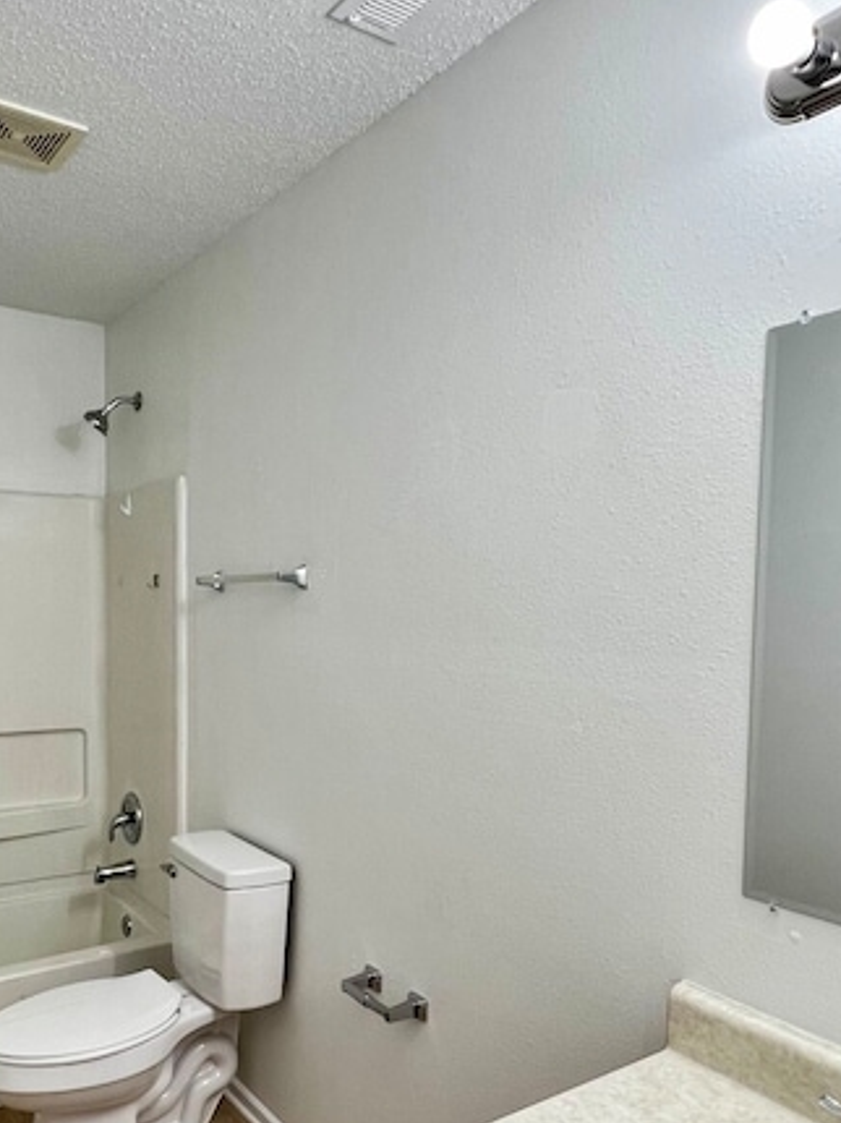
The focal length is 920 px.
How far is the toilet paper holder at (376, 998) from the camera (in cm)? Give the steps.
Opposite edges: (344, 977), (424, 1024)
True size ≈ 18.7 cm
Size in pixels = √((424 - 344)² + (1024 - 977)²) = 93 px
Depth = focal length · true size / size in pixels = 920 · 18.7 / 93 = 185.0 cm
